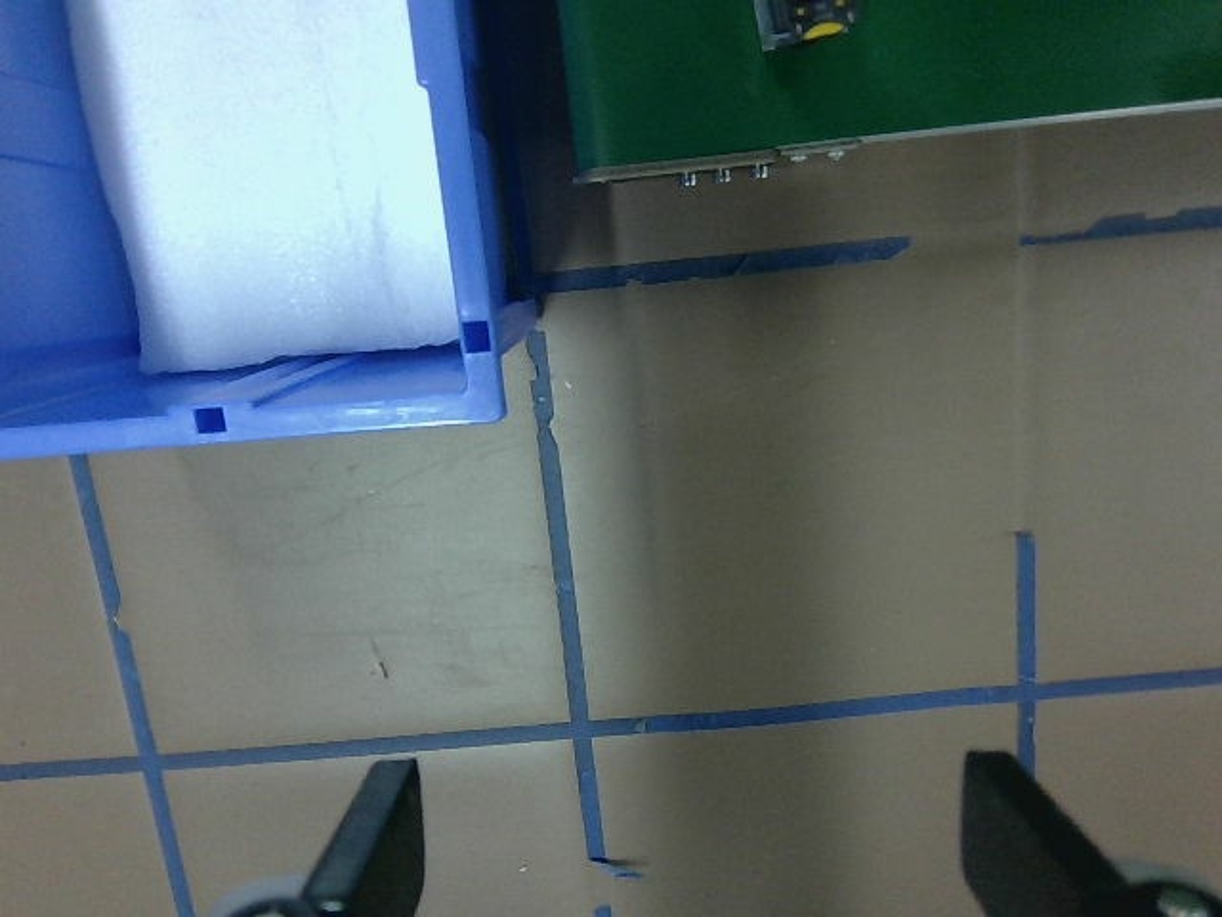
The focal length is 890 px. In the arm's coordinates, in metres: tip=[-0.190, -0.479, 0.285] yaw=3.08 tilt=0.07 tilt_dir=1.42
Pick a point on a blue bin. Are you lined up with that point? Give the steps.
Blue bin: at (73, 390)
Where the gripper would land: (647, 472)
Offset right in the image ≈ -0.240 m
Offset up in the image ≈ 0.054 m
Image right, in the arm's axes = (cos(yaw), sin(yaw)) = (cos(3.08), sin(3.08)) = (-0.998, 0.062)
Image up, in the arm's axes = (-sin(yaw), cos(yaw)) = (-0.062, -0.998)
Move = offset right × image right + offset up × image up = -0.240 × (-0.998, 0.062) + 0.054 × (-0.062, -0.998) = (0.236, -0.069) m
Target = tip + move = (-0.190, -0.479) + (0.236, -0.069) = (0.046, -0.548) m
Distance to move = √(0.236² + (-0.069)²) = 0.246 m
Lined up (within 0.02 m)? 0.246 ≥ 0.02, so no
